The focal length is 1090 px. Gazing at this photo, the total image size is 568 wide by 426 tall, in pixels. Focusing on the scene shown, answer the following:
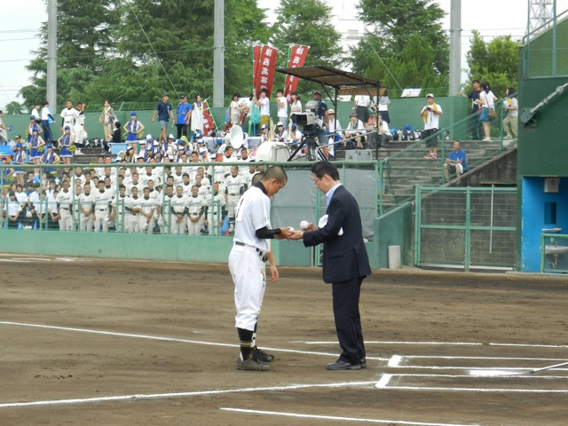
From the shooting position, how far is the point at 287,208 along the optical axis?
28.7 metres

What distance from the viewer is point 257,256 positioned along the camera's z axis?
11.5 m

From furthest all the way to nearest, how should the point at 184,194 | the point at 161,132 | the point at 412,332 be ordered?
the point at 161,132, the point at 184,194, the point at 412,332

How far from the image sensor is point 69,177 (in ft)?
106

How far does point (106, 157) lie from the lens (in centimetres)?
3744

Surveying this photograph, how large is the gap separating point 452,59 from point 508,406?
90.6ft

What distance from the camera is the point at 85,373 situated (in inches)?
431

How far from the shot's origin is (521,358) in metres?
12.4

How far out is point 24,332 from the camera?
46.9 feet

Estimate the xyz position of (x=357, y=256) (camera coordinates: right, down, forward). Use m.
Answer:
(0.77, 0.46, 11.40)

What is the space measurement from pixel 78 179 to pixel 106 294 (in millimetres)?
12410

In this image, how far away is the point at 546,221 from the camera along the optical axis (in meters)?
26.9

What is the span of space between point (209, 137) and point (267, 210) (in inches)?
1022

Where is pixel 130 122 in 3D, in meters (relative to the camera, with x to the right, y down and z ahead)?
(-5.71, -3.36, 40.53)

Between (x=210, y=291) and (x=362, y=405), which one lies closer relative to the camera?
(x=362, y=405)

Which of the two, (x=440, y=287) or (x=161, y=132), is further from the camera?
(x=161, y=132)

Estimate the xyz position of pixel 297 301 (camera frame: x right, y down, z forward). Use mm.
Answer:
(242, 1552, 19109)

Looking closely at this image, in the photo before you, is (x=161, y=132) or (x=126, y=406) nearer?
(x=126, y=406)

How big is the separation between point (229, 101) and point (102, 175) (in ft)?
97.3

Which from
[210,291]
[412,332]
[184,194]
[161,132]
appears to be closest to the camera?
[412,332]

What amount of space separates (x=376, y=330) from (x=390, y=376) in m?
4.20

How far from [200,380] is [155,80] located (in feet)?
227

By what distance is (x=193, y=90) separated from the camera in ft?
255
